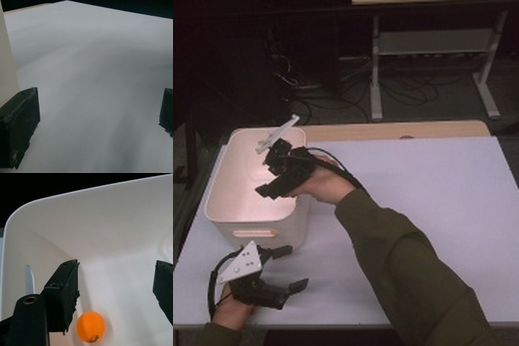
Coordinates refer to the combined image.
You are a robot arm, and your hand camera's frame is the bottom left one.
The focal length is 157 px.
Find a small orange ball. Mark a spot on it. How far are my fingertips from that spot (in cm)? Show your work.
Where the fingertips would meet: at (113, 268), depth ≈ 11.2 cm
Small orange ball: at (91, 326), depth ≈ 21.9 cm
Ahead = object depth - fingertip depth = 21.9 - 11.2 = 10.7 cm
Right of the fingertips ≈ -2.2 cm
Down from the fingertips ≈ 8.8 cm
Straight-line distance = √(ahead² + right² + down²) = √(10.7² + (-2.2)² + 8.8²) = 14.0 cm
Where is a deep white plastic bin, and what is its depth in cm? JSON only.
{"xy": [128, 219], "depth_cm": 23.4}
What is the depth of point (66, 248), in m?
0.241
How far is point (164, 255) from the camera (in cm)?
30.0
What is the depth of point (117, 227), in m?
0.239
